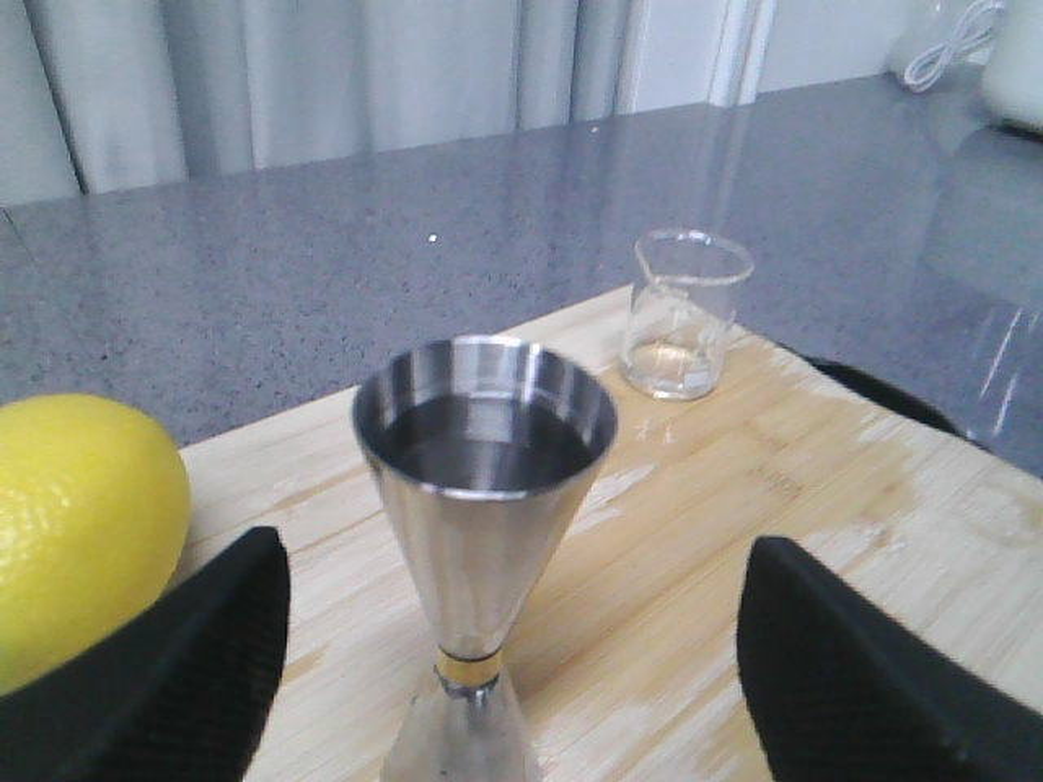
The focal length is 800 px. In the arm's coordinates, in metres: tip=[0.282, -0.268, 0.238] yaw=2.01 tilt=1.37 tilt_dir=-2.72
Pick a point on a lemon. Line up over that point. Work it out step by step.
Lemon: pixel (95, 504)
Going straight down, the gripper lands: below the picture
Gap right in the picture: about -0.097 m
Gap up in the picture: about 0.069 m
Picture right, in the arm's axes = (cos(yaw), sin(yaw)) = (cos(2.01), sin(2.01)) = (-0.425, 0.905)
Picture up, in the arm's axes = (-sin(yaw), cos(yaw)) = (-0.905, -0.425)
Move = gap right * picture right + gap up * picture up = -0.097 * (-0.425, 0.905) + 0.069 * (-0.905, -0.425) = (-0.021, -0.117) m
Target = tip + move = (0.282, -0.268) + (-0.021, -0.117) = (0.261, -0.385) m
Distance to move = sqrt((-0.021)^2 + (-0.117)^2) = 0.119 m
Already lined up (within 0.02 m)? 0.119 >= 0.02, so no
